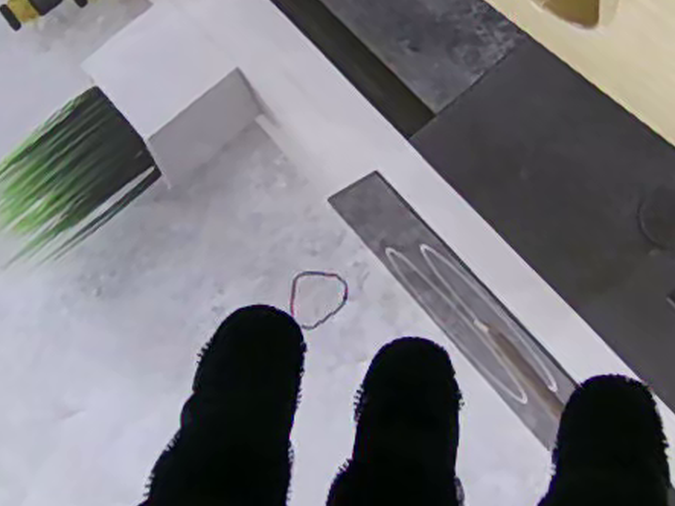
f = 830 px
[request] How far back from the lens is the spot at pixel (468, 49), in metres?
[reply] ~0.514 meters.
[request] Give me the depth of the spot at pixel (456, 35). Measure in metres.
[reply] ~0.518 meters.
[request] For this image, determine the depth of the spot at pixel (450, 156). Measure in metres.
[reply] ~0.500 meters.
